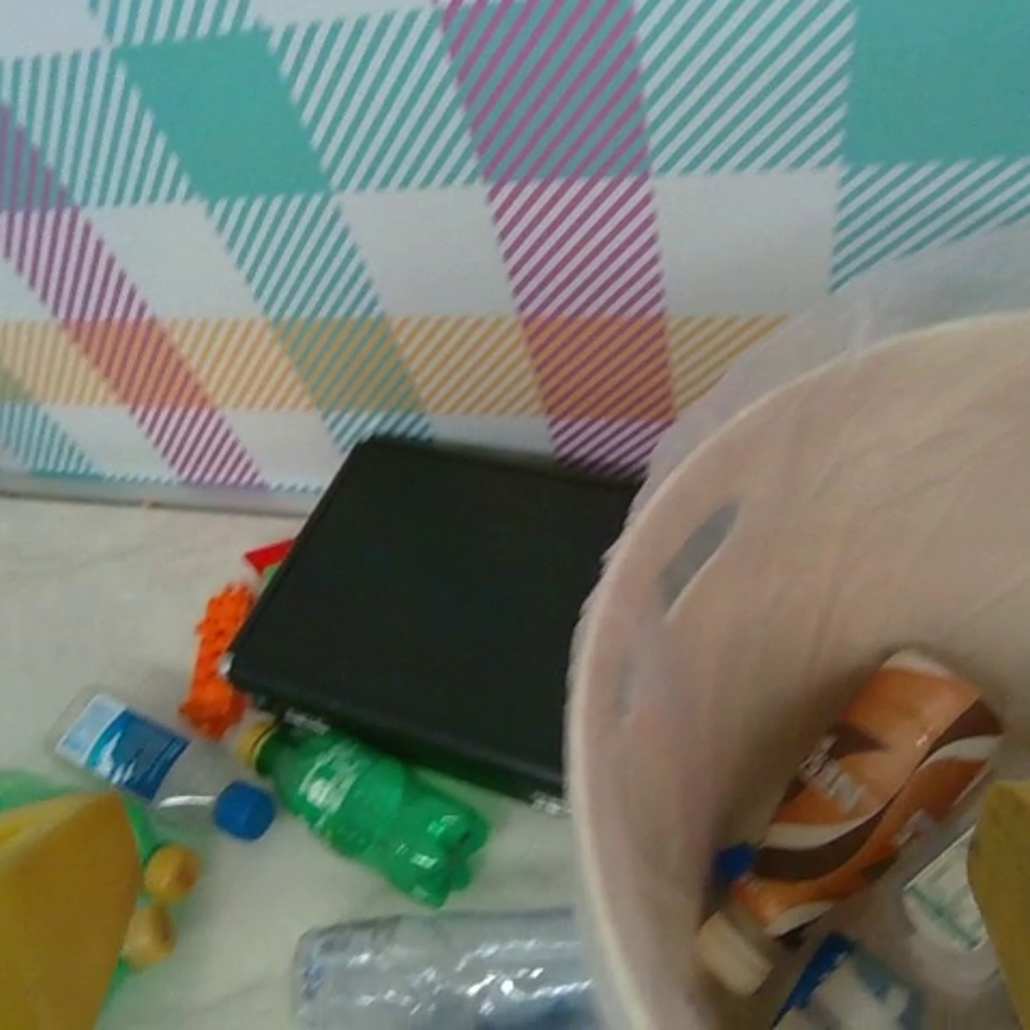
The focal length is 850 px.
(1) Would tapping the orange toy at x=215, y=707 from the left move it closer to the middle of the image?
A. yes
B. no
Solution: A
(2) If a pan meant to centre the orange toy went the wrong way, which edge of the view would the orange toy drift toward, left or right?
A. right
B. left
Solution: B
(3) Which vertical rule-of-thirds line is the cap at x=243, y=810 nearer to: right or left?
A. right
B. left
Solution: B
